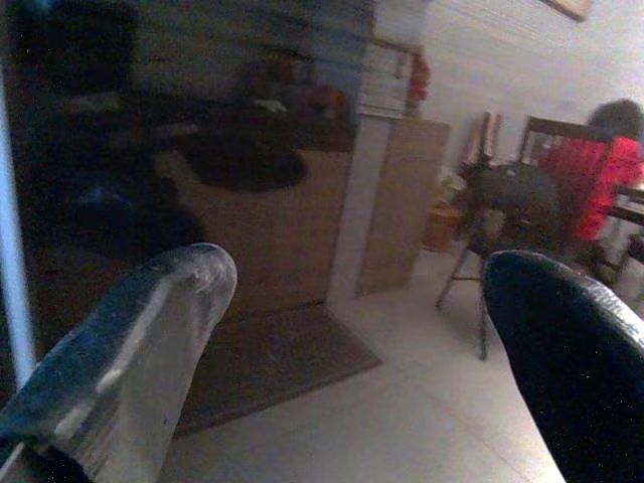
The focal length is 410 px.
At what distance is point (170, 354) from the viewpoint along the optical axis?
6.8cm

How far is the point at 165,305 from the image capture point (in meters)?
0.066

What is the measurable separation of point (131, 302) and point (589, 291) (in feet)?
0.256

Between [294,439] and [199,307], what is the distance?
2.861 feet

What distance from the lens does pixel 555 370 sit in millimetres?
73

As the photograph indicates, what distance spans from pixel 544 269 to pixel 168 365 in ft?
0.242

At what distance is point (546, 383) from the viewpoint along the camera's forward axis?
0.076 m

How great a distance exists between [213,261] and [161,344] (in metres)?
0.028

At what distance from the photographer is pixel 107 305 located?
0.066 m

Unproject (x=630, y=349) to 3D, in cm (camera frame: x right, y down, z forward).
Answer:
(4.7, 1.7, 6.1)

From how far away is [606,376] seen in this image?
0.063m

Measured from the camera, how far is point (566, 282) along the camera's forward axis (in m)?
0.076

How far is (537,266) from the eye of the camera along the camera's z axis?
84 millimetres

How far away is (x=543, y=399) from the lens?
77 mm

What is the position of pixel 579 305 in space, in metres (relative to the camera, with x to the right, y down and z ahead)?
(0.044, 0.012, 0.069)

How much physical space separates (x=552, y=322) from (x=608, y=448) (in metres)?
0.021

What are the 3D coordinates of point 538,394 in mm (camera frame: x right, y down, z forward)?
(42, 31, 78)
